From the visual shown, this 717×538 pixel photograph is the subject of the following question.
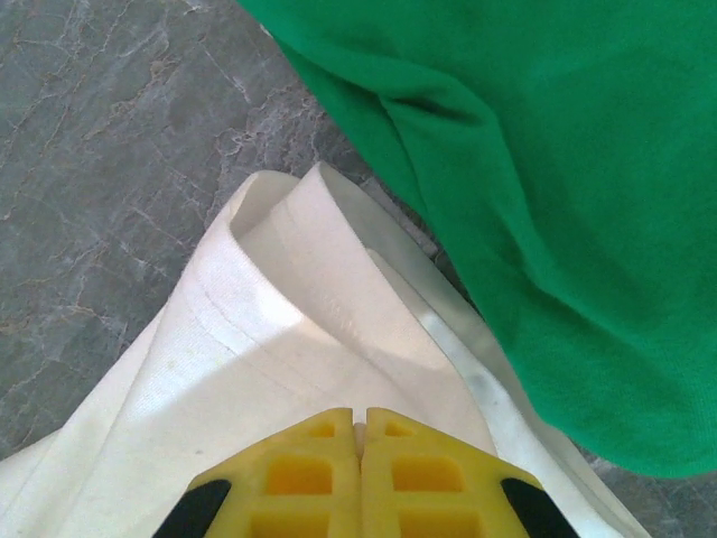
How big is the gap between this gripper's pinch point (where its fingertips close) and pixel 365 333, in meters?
0.033

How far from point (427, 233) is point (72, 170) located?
5.77 inches

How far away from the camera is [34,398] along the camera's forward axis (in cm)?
17.7

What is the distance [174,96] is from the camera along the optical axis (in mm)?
171

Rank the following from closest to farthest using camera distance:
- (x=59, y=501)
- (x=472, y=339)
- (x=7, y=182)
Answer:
(x=472, y=339)
(x=59, y=501)
(x=7, y=182)

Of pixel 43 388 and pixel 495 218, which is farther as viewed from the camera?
pixel 43 388

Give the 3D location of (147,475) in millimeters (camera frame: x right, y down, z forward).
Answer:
(-73, 71, 146)

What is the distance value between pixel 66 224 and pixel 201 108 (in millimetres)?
74

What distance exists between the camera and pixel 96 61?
0.178m

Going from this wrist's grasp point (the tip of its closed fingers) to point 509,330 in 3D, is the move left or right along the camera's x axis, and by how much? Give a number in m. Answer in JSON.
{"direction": "right", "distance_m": 0.037}

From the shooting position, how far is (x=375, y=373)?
4.79 inches

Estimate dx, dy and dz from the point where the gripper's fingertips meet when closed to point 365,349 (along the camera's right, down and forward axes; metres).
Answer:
(0.000, -0.012, 0.029)

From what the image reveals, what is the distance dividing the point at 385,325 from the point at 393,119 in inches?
2.22

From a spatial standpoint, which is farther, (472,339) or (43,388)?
(43,388)

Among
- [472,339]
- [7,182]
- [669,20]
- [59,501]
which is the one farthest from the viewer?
[7,182]

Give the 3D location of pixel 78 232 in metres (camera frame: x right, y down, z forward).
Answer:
(-0.115, -0.013, 0.176)

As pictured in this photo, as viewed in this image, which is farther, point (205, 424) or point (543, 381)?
point (205, 424)

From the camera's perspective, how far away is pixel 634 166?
10.1cm

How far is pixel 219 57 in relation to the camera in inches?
6.61

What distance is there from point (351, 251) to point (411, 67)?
0.166 feet

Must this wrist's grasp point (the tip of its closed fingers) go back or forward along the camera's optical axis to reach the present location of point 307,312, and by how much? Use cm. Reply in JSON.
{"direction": "forward", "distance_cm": 3.1}

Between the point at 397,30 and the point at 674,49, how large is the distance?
0.065 metres

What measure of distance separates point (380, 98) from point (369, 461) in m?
0.090

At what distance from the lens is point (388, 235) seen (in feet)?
0.475

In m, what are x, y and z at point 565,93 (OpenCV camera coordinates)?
(0.048, -0.041, 0.104)

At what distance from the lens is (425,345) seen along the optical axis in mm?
121

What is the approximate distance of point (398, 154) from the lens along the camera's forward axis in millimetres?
123
